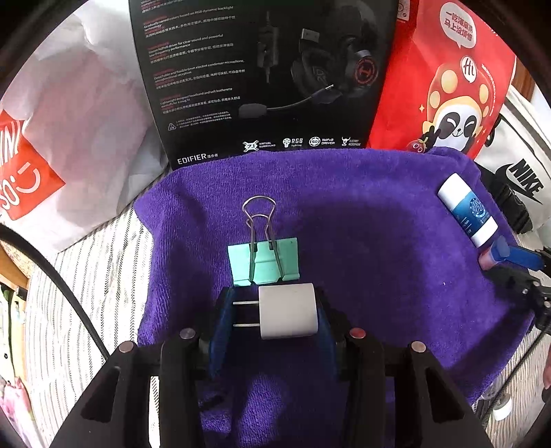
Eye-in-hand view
Operator: How far is the surface at (169, 287) from the surface at (359, 353), in cm?
Robot: 9.3 centimeters.
Operator: is the surface at (359, 353) closer than 9 centimeters to the camera
(yes/no)
Robot: Yes.
Operator: Depth-wise, the surface at (160, 341) or the surface at (177, 191): which comes first?
Robot: The surface at (160, 341).
Operator: The surface at (381, 153) is less than 30 centimeters from camera, true? (yes/no)
Robot: Yes.
Operator: Figure out whether the surface at (105, 183) or the surface at (169, 287) is nearer the camera.
Robot: The surface at (169, 287).
